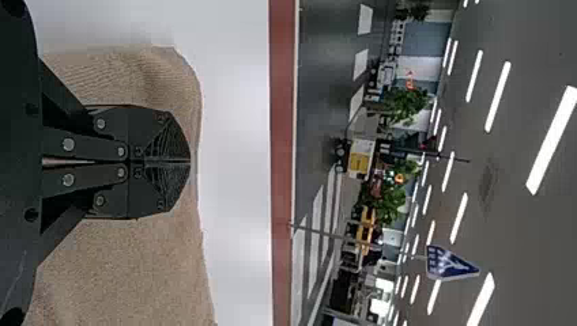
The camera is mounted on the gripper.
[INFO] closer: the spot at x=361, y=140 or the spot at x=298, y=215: spot at x=298, y=215
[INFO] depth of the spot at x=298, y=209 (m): 4.01
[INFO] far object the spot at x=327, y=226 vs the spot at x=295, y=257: spot at x=327, y=226
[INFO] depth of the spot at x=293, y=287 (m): 4.38
